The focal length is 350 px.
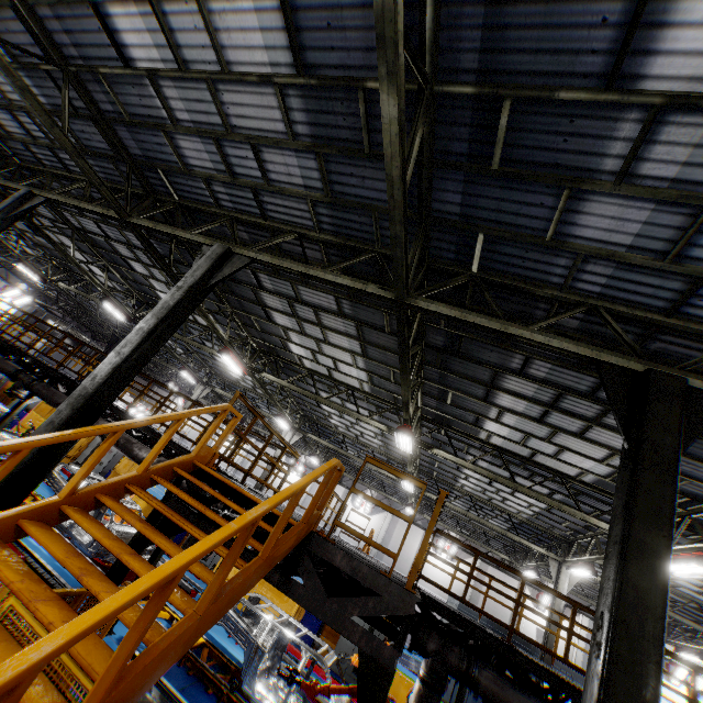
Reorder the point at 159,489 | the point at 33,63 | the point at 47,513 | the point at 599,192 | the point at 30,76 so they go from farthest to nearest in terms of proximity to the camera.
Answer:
the point at 159,489, the point at 30,76, the point at 33,63, the point at 599,192, the point at 47,513

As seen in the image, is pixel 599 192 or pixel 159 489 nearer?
pixel 599 192

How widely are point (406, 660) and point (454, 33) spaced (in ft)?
96.3

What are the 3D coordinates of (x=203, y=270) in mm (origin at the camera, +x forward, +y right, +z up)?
(7125, -2995, 1637)

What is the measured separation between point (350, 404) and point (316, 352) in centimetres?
425

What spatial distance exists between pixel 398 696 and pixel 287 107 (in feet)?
57.6

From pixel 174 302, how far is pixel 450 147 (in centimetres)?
547

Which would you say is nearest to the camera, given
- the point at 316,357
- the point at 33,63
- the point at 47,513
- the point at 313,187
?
the point at 47,513

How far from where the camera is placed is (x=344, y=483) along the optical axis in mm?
34188

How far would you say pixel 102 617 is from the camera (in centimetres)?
204

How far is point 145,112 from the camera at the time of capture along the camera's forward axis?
7113 millimetres

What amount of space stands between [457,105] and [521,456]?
35.0 ft

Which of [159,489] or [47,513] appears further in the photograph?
[159,489]

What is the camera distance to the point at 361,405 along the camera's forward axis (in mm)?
15461

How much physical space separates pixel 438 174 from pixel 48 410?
90.3 ft

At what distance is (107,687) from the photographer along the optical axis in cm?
228

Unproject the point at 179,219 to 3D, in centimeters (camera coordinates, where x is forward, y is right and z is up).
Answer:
(871, -426, 328)

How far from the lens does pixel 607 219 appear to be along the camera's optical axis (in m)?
4.58

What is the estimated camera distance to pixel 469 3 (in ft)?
11.7

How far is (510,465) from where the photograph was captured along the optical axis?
42.1 feet

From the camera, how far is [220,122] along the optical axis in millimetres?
6387

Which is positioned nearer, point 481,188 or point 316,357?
point 481,188

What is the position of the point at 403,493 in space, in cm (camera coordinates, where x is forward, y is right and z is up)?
(2808, 417, -1136)
